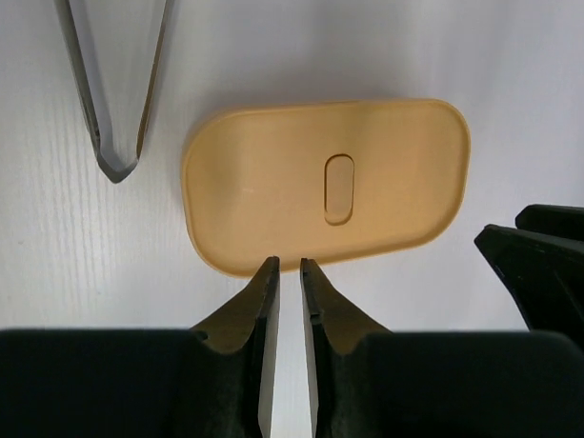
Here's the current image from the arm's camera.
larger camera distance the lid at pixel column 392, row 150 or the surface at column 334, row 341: lid at pixel column 392, row 150
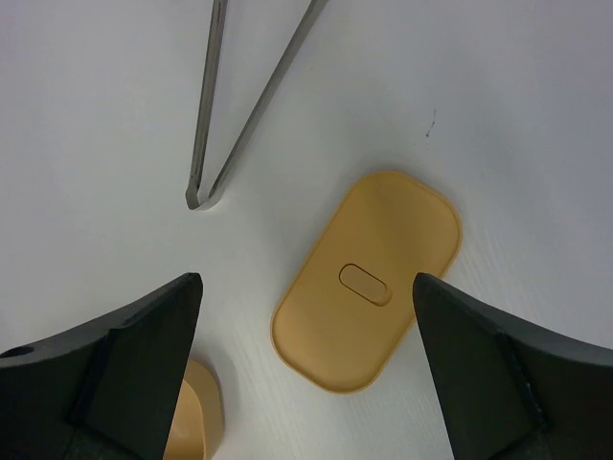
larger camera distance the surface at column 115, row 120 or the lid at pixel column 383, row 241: surface at column 115, row 120
